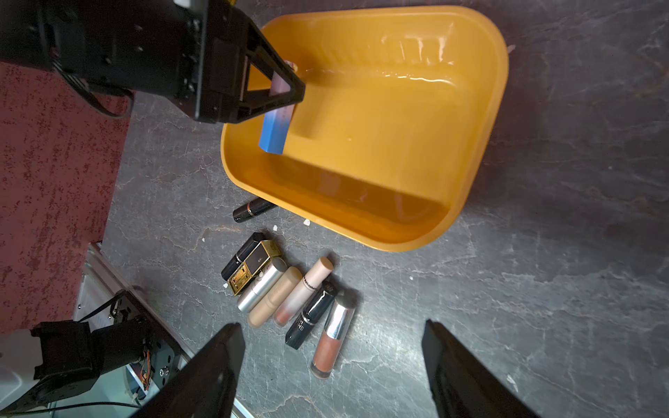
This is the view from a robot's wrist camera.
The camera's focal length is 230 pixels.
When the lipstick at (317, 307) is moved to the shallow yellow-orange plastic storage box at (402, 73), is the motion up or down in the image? Up.
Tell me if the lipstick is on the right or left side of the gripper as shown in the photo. Left.
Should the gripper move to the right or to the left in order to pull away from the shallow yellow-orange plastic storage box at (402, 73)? Left.
